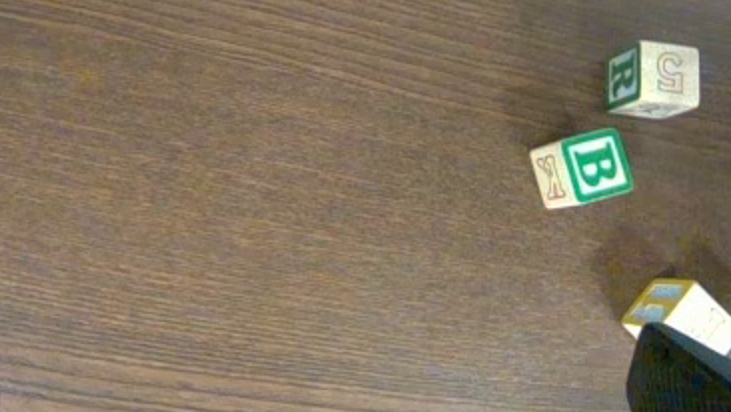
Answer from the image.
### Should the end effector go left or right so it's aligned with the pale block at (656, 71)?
From what I can see, right.

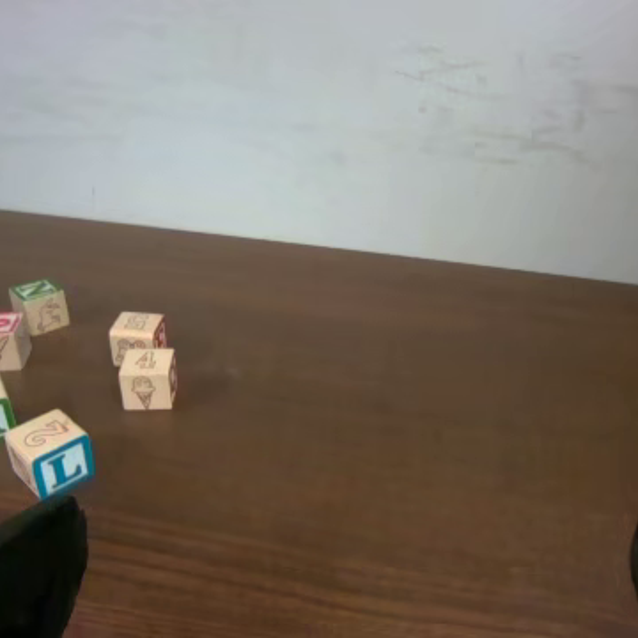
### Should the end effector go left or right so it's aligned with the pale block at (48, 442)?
From what I can see, left.

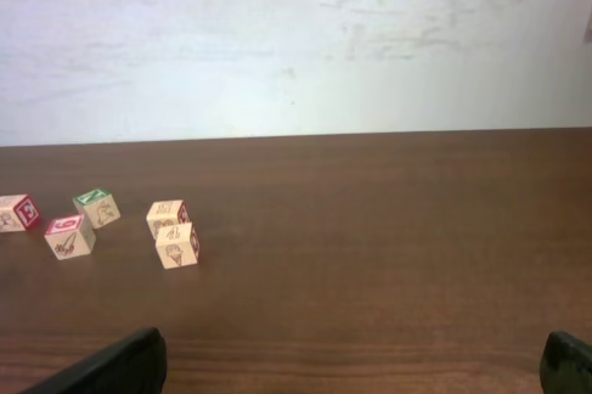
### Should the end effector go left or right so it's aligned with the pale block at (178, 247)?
From what I can see, left.

